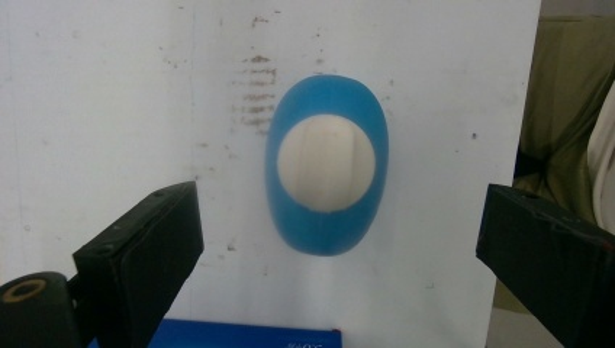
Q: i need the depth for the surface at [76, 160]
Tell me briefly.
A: Close to 12.1 inches.
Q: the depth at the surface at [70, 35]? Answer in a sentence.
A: I'd say 11.5 inches.
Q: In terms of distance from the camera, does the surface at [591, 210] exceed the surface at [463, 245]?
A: Yep
